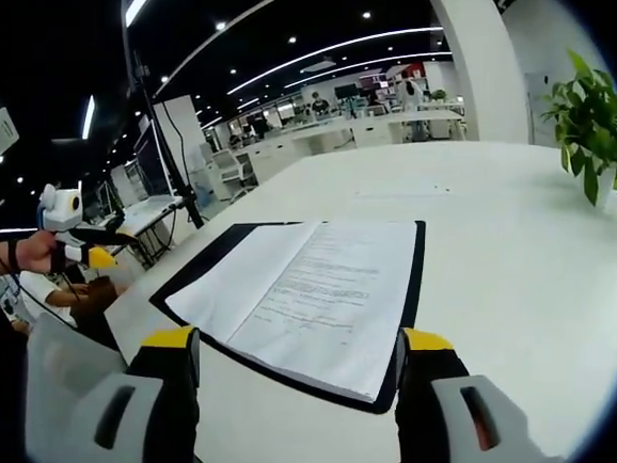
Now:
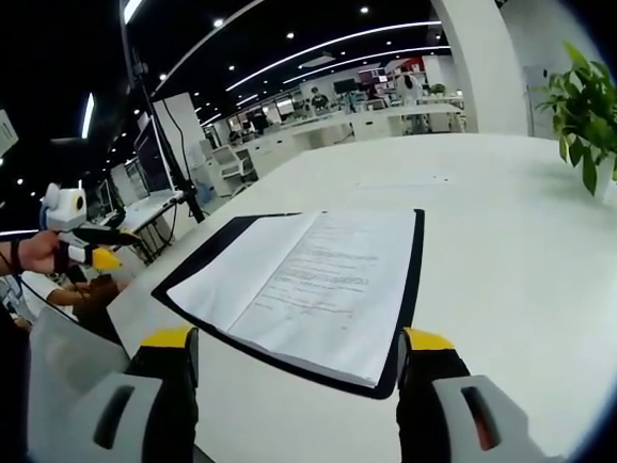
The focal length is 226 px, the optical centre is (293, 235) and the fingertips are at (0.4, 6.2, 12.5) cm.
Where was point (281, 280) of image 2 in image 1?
[280, 292]
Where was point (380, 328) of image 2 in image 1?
[380, 343]
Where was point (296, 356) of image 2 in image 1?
[295, 371]
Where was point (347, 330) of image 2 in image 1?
[347, 345]
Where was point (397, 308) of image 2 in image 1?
[397, 323]
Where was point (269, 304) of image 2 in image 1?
[268, 317]
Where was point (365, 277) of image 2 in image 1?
[365, 291]
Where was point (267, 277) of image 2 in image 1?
[266, 289]
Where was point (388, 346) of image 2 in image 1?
[387, 360]
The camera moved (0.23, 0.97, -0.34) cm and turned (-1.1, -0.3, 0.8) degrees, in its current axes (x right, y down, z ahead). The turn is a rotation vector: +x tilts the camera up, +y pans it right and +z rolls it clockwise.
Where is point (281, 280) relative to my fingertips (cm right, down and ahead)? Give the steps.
Same point in image 1: (280, 292)
Lens distortion: small
Corrected for the turn = (280, 292) rotated by (1.1, 0.3, -0.8) degrees = (282, 288)
Disparity in y = 288 - 280 = 8 px, too small to triangulate
Estimated depth ≈ 31.3 cm
Right of the camera = (x - centre x) · depth / focal length = (281 - 293) · 31.3 / 226 = -1.7 cm
Down from the camera = (y - centre y) · depth / focal length = (280 - 235) · 31.3 / 226 = 6.2 cm
Offset = (right, down, depth) - fingertips = (-1.7, 6.2, 31.3) - (0.4, 6.2, 12.5) = (-2.1, 0.0, 18.8) cm
Would closing now pinch that exact spot? no
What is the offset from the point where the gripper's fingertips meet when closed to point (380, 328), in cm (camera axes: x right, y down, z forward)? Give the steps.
Same point in image 1: (380, 343)
Lens distortion: too large to triangulate
Estimated depth ≈ 19.4 cm
Right of the camera ≈ 8.4 cm
Down from the camera ≈ 9.1 cm
Offset = (right, down, depth) - fingertips = (8.4, 9.1, 19.4) - (0.4, 6.2, 12.5) = (8.0, 2.9, 6.9) cm
Would closing now pinch that exact spot? no
